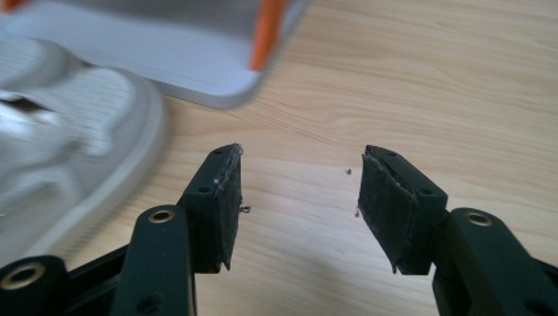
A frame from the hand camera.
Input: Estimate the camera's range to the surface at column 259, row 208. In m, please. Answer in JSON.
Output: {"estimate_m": 0.152}
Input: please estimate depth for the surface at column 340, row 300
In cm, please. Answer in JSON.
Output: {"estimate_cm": 12.7}
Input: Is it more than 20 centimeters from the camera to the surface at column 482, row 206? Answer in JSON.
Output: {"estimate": false}
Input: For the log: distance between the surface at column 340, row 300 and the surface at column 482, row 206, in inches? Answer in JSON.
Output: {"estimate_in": 3.6}
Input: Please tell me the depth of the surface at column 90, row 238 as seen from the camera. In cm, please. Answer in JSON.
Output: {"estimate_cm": 14.4}
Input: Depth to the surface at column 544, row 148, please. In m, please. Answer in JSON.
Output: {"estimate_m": 0.170}
